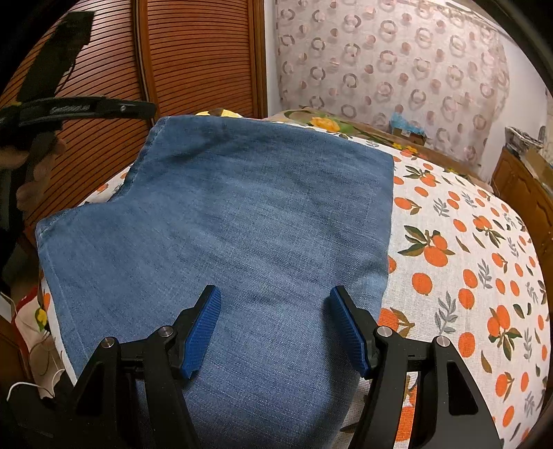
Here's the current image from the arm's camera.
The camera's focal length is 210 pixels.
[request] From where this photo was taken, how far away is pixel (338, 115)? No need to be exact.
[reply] approximately 1779 millimetres
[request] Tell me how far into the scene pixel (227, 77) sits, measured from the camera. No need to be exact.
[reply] approximately 890 millimetres
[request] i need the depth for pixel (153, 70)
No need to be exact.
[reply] approximately 549 millimetres
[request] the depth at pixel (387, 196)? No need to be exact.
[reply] approximately 149 millimetres
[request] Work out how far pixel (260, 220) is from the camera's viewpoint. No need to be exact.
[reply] approximately 152 millimetres
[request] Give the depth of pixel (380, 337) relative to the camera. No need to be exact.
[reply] approximately 69 millimetres
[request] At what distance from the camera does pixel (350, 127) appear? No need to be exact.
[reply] approximately 1177 millimetres
